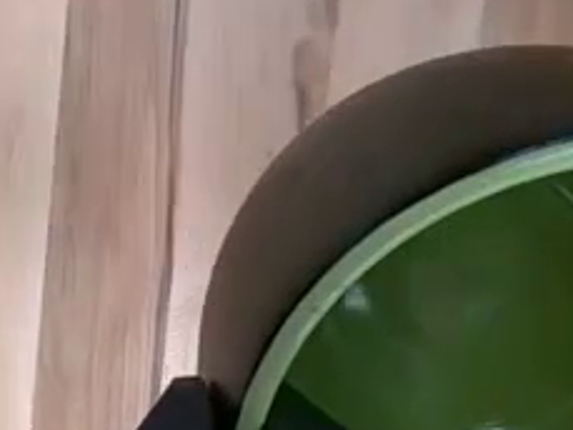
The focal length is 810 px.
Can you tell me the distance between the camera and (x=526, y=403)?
0.498 feet

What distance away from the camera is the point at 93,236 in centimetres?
26.8

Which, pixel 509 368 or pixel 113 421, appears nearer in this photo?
pixel 509 368

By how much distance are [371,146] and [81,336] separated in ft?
0.64

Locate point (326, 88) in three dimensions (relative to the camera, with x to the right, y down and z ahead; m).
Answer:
(0.011, -0.040, 0.269)

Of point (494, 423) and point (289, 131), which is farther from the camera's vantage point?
point (289, 131)

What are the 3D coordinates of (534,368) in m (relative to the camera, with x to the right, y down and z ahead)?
(0.043, 0.028, 0.152)

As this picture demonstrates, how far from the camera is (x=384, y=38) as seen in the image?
0.881 ft

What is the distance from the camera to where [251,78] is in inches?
10.51

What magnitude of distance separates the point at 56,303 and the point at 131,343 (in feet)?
0.10

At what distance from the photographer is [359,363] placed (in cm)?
14.6

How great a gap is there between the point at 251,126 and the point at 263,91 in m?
0.01

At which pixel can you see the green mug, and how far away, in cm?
[546,398], 15.2 cm

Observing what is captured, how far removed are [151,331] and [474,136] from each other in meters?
0.20

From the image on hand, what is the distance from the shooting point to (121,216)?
268 millimetres

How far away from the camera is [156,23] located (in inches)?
10.38

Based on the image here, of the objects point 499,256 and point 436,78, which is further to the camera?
point 499,256

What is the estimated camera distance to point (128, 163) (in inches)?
10.50
